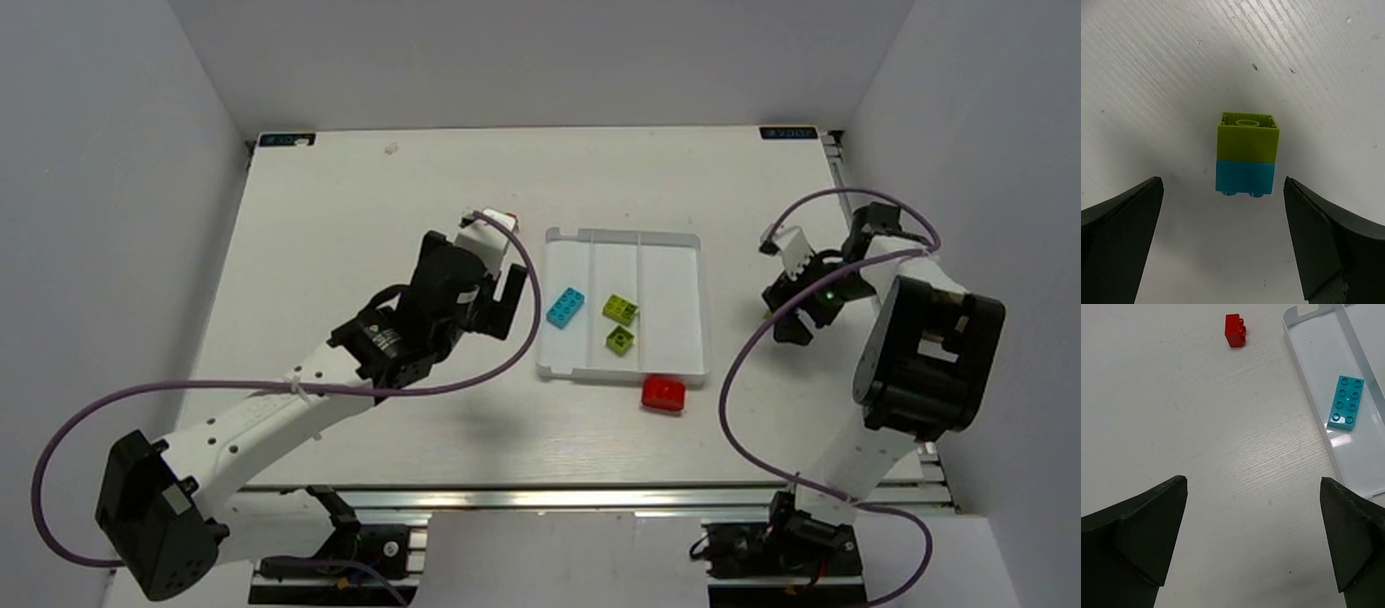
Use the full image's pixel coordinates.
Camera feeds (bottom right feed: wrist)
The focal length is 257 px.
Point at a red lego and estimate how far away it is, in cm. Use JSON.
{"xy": [1236, 330], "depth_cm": 34.8}
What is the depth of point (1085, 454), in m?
0.385
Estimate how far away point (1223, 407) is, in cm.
36.5
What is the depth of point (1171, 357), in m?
0.392
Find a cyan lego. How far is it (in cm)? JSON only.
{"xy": [1347, 402], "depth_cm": 31.7}
